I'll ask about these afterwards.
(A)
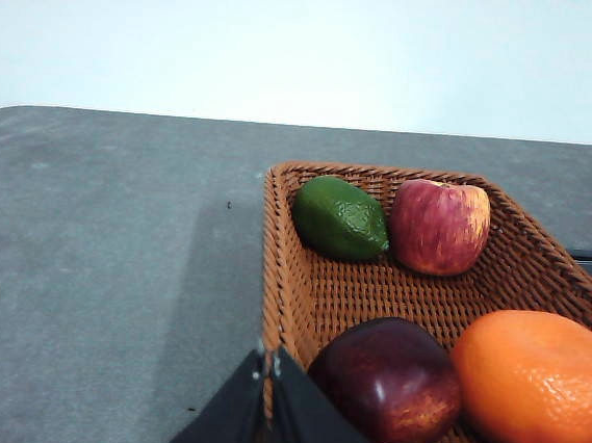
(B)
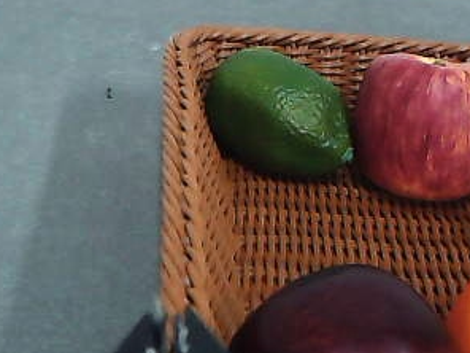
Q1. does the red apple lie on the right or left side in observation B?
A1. right

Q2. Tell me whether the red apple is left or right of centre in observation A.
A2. right

